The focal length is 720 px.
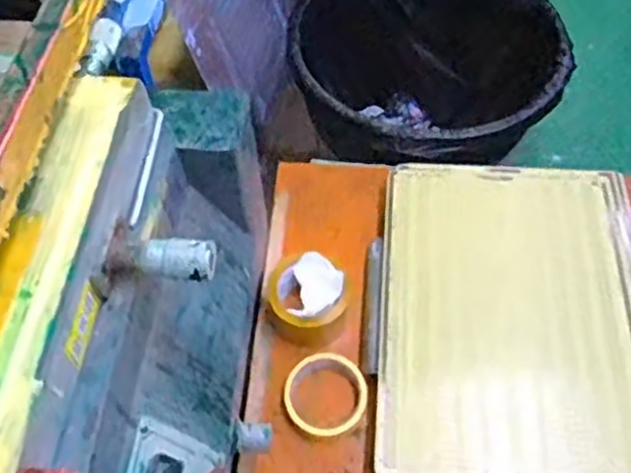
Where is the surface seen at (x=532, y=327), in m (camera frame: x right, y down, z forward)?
(0.259, 0.106, 0.879)

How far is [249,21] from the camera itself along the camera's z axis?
5.700 ft

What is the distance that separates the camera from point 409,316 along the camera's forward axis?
89.3cm

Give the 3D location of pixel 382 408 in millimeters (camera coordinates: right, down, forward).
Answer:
(74, 186, 828)

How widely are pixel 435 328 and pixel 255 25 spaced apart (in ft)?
3.701

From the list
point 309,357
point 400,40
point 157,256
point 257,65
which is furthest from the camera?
point 257,65

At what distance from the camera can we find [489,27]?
1.497m

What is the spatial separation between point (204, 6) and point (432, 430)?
1.061 meters

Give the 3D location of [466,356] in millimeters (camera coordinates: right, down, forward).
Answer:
(176, 135, 862)

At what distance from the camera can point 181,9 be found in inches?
56.70

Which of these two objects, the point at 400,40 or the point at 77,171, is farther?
the point at 400,40

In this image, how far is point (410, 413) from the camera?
2.700 ft

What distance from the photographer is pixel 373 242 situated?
3.175ft

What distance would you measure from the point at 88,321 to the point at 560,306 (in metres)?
0.563

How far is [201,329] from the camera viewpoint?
763 mm

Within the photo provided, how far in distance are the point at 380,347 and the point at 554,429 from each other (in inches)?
8.23

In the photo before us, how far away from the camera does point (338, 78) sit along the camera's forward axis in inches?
63.26

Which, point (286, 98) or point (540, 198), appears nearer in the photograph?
point (540, 198)

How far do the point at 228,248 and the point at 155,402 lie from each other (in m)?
0.204

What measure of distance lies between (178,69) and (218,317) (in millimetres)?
1128

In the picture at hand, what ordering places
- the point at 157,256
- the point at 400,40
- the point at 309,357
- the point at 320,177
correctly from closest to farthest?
1. the point at 157,256
2. the point at 309,357
3. the point at 320,177
4. the point at 400,40

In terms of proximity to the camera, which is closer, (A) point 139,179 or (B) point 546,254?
(A) point 139,179

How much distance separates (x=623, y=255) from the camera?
3.072 ft
